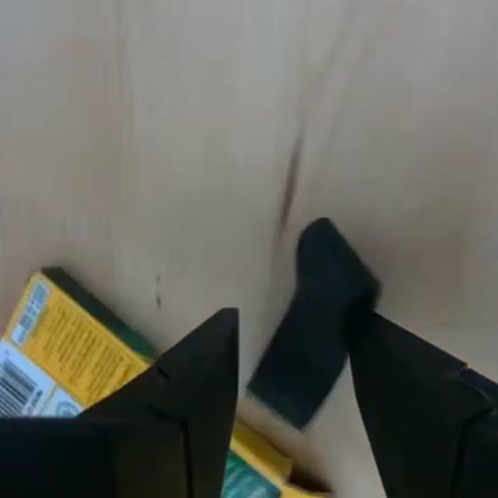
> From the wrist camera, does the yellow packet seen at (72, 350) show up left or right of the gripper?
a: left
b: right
a
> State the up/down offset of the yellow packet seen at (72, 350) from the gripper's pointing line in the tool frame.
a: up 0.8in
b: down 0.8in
b
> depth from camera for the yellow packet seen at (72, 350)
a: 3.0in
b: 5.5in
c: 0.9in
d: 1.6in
b
